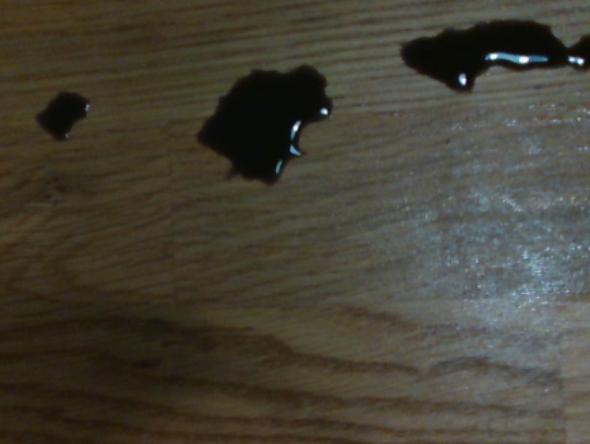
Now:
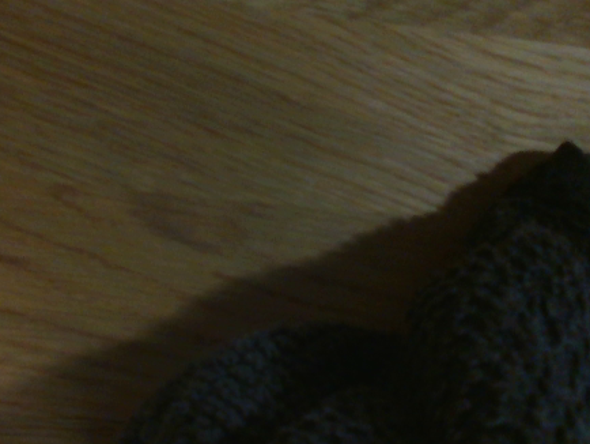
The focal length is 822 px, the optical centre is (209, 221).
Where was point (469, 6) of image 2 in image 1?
out of view
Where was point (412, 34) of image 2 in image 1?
out of view
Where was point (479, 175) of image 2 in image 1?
out of view
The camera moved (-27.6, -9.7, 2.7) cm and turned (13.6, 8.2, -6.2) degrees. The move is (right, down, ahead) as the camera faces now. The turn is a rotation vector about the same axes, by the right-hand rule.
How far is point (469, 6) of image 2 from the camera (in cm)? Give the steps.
Match in image 1: out of view, so can't triangulate
Estimated depth ≈ 21.4 cm
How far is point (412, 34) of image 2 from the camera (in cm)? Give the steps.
Match in image 1: out of view, so can't triangulate
Estimated depth ≈ 20.9 cm
